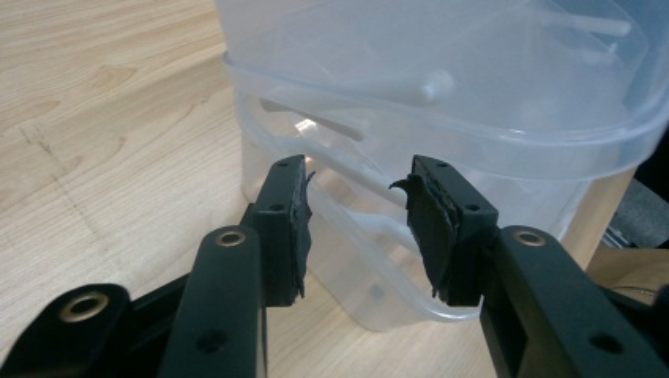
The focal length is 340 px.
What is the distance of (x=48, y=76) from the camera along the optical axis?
0.285 m

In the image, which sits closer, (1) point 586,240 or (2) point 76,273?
(2) point 76,273

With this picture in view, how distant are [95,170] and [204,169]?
0.256 ft

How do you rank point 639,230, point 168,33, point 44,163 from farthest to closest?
1. point 639,230
2. point 168,33
3. point 44,163

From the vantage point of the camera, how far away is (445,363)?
25.4cm

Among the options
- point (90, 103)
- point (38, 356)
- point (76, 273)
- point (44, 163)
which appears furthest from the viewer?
point (90, 103)

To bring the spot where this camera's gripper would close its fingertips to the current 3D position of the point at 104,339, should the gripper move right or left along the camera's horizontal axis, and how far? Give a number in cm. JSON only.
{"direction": "left", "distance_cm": 4.0}

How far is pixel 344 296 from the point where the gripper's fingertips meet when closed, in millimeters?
158

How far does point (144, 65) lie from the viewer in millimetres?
314

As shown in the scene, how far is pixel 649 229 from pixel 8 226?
5.951 feet

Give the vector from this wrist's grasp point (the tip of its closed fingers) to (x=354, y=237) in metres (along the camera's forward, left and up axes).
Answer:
(0.065, -0.005, -0.029)

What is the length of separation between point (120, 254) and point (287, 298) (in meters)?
0.203

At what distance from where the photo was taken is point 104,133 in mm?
274

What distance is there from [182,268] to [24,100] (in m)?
0.191

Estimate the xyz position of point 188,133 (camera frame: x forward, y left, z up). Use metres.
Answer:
(0.293, 0.125, 0.048)

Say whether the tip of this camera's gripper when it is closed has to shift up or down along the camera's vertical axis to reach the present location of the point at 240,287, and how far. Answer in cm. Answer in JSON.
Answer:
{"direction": "down", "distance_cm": 2.2}

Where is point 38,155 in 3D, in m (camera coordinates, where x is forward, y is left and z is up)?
(0.253, 0.220, 0.026)

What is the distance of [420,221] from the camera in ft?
0.349

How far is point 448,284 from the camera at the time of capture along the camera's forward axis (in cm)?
8.6

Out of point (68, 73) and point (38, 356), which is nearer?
point (38, 356)

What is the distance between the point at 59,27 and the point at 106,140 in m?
0.135

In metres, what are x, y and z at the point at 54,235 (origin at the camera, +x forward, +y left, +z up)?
(0.231, 0.190, -0.031)

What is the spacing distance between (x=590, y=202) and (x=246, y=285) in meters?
0.433

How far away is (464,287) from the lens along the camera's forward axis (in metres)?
0.086

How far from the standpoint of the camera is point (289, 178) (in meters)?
0.097

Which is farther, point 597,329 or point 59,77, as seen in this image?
point 59,77

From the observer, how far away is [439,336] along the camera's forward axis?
262 mm
